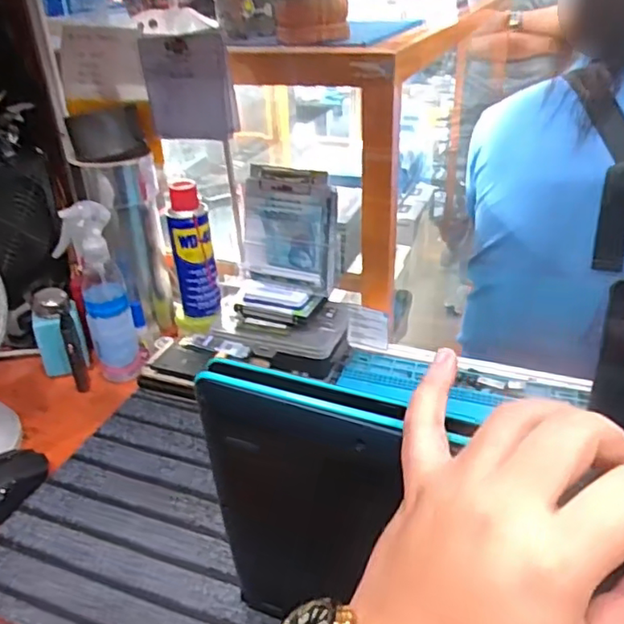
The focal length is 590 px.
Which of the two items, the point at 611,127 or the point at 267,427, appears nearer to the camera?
the point at 267,427

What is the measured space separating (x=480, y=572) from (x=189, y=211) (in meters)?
0.58

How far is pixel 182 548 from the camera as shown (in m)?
0.54

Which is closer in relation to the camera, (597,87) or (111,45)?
(111,45)

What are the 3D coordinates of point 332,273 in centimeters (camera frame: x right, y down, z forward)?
(2.5, -4.7, 71.2)

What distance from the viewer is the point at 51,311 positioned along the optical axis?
71.9cm

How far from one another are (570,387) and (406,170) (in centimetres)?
48.5

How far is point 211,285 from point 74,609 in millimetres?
403

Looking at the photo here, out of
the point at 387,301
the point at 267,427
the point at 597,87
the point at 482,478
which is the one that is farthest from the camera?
the point at 597,87

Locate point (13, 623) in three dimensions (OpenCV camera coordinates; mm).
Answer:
(-238, 249, 474)

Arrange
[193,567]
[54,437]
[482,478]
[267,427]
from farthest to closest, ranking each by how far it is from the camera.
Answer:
[54,437]
[193,567]
[267,427]
[482,478]

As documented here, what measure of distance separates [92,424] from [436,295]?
1086mm

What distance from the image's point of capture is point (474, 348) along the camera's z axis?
99.7 centimetres

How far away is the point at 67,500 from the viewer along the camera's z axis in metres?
0.58

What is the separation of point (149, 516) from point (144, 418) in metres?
0.14

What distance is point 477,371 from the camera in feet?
2.32

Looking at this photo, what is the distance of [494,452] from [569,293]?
66.2 cm

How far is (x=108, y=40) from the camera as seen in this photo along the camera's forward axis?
0.71 m

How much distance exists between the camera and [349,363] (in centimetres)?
73.0

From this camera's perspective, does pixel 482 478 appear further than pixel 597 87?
No

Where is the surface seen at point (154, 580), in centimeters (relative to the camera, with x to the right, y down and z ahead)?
(-13.4, 22.9, 50.6)

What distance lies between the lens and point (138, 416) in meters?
0.68

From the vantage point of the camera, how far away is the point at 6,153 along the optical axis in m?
0.72
